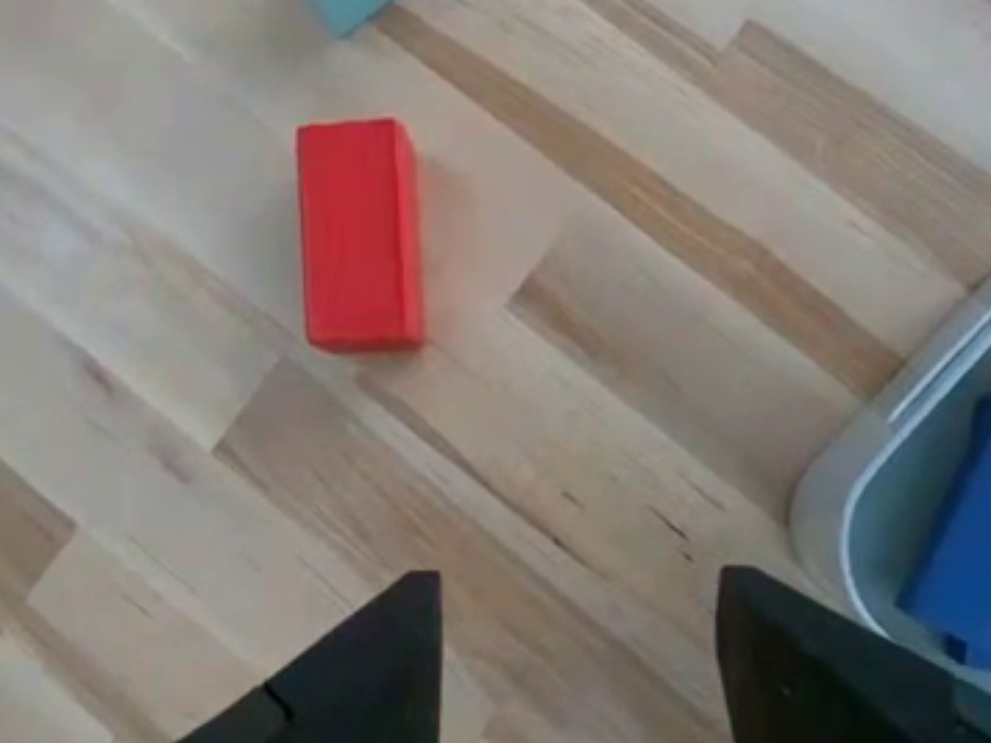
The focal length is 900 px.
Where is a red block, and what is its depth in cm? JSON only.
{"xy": [354, 157], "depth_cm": 24.8}
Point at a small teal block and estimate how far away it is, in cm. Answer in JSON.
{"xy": [349, 4], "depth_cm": 26.5}
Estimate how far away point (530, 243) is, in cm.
27.7
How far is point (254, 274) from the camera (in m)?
0.281
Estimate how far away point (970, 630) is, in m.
0.236
